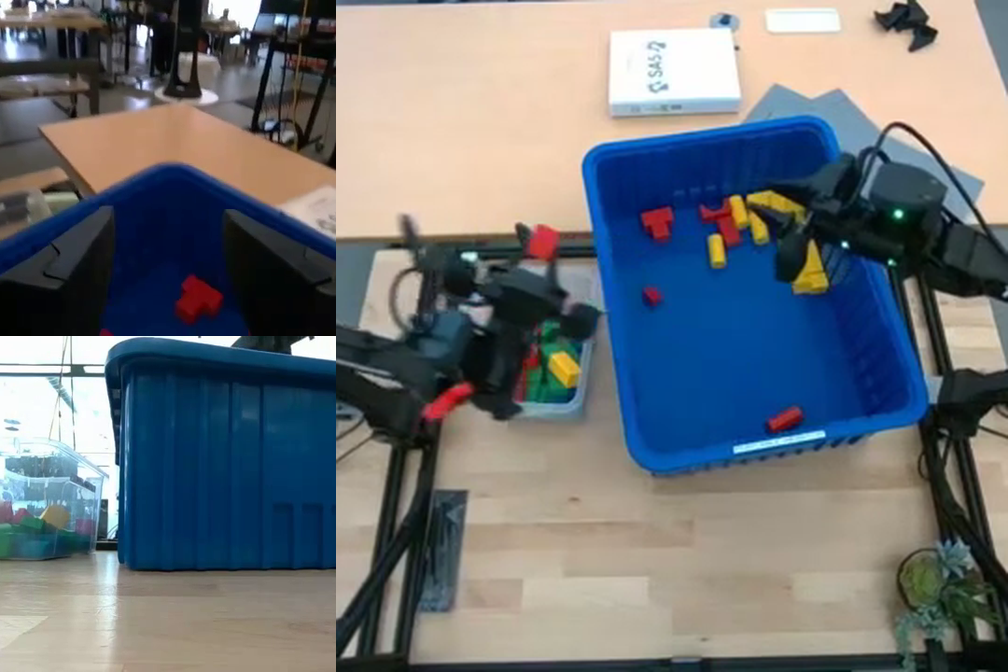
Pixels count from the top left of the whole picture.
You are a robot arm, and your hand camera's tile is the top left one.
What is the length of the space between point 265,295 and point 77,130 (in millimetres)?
1143

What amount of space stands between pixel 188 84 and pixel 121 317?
61.85 inches

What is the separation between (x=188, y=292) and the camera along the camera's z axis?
474mm

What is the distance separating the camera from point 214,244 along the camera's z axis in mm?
453

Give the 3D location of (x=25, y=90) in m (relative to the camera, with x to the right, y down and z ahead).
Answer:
(-1.134, -0.621, 2.297)

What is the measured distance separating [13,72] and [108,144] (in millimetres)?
1633

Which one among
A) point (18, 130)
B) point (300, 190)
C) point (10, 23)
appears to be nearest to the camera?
point (300, 190)

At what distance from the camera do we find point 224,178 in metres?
0.917

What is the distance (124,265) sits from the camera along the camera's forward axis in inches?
18.42

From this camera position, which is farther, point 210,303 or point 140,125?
point 140,125

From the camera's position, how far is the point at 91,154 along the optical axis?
3.197 ft

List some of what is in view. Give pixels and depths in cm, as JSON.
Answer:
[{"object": "red brick", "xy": [197, 298], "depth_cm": 46.7}]

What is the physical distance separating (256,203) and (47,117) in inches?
121.30

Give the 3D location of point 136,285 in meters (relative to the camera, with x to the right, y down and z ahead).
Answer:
(-0.054, 0.199, 0.506)

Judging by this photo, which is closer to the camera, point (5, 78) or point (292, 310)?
point (292, 310)

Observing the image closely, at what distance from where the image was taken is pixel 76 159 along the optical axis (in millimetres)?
940

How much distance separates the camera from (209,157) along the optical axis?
1037 mm

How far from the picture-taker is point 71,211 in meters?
0.360
